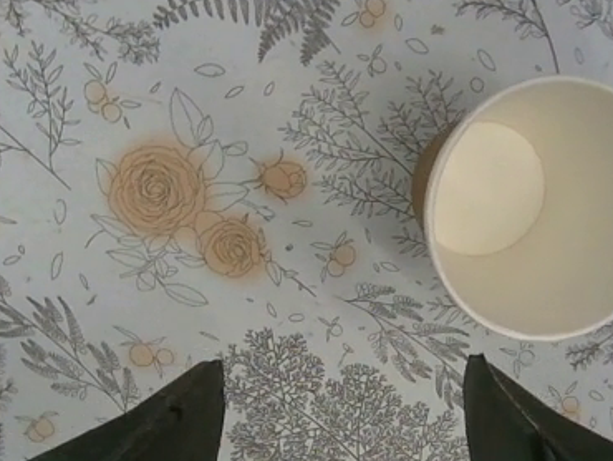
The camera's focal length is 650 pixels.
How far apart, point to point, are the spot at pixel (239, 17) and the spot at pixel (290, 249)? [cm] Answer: 10.2 cm
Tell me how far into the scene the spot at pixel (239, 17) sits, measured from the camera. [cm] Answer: 28.6 cm
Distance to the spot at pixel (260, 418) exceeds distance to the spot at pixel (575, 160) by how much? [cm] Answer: 4.7 cm
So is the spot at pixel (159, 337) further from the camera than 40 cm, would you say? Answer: no
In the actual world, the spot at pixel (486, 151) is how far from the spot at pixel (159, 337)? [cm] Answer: 17.4 cm
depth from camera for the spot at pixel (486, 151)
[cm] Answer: 29.9 cm
